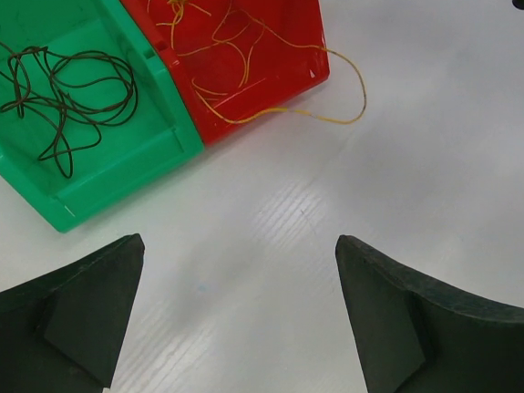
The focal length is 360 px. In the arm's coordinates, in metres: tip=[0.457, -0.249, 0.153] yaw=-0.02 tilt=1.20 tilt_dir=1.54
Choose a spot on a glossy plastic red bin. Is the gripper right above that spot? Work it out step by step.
Glossy plastic red bin: at (285, 70)
Going straight down, the gripper lands at: (241, 276)
Error right in the image ≈ 0.033 m
Error up in the image ≈ 0.150 m
Image right, in the arm's axes = (cos(yaw), sin(yaw)) = (cos(-0.02), sin(-0.02)) = (1.000, -0.020)
Image up, in the arm's axes = (-sin(yaw), cos(yaw)) = (0.020, 1.000)
Move = error right * image right + error up * image up = 0.033 * (1.000, -0.020) + 0.150 * (0.020, 1.000) = (0.036, 0.149) m
Goal = tip + move = (0.457, -0.249) + (0.036, 0.149) = (0.493, -0.100) m
Distance to move = sqrt(0.036^2 + 0.149^2) = 0.153 m
Lined up (within 0.02 m)? 0.153 >= 0.02, so no
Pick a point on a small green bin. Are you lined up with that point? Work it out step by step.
Small green bin: at (71, 15)
Going straight down, the gripper lands at: (241, 276)
Error right in the image ≈ -0.146 m
Error up in the image ≈ 0.214 m
Image right, in the arm's axes = (cos(yaw), sin(yaw)) = (cos(-0.02), sin(-0.02)) = (1.000, -0.020)
Image up, in the arm's axes = (-sin(yaw), cos(yaw)) = (0.020, 1.000)
Move = error right * image right + error up * image up = -0.146 * (1.000, -0.020) + 0.214 * (0.020, 1.000) = (-0.142, 0.217) m
Goal = tip + move = (0.457, -0.249) + (-0.142, 0.217) = (0.315, -0.032) m
Distance to move = sqrt((-0.142)^2 + 0.217^2) = 0.259 m
Lined up (within 0.02 m)? 0.259 >= 0.02, so no
